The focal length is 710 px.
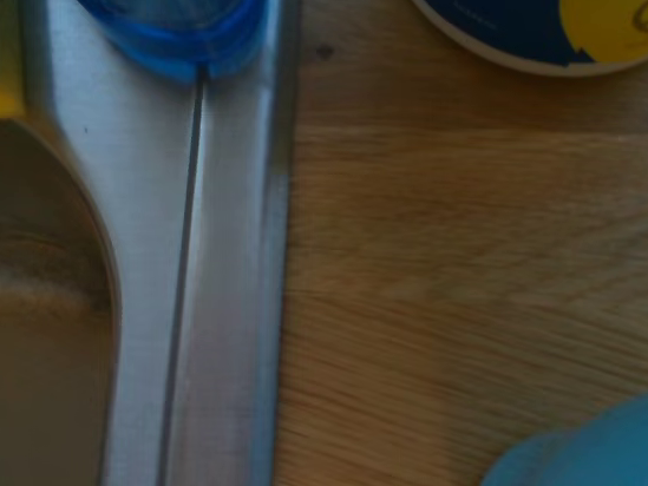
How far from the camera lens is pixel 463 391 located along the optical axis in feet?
0.586

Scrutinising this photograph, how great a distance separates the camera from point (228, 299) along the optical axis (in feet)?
0.594

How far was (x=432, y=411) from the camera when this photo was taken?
17.8 centimetres

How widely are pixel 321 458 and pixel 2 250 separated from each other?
9.9cm

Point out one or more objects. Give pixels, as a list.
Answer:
- mug [600, 468]

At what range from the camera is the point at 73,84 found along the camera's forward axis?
192mm

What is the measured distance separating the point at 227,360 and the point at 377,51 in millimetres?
93

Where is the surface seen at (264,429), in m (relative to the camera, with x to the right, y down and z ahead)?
(-0.014, 0.046, 0.175)

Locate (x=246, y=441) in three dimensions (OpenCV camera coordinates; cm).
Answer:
(-1.9, 4.9, 17.4)

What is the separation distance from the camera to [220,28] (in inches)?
7.03

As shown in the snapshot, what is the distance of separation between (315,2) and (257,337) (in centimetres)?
9.5

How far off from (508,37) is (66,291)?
0.130 metres

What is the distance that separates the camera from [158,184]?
18.7 cm

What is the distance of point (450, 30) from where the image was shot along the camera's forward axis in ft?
0.604

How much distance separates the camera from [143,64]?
19.4 cm
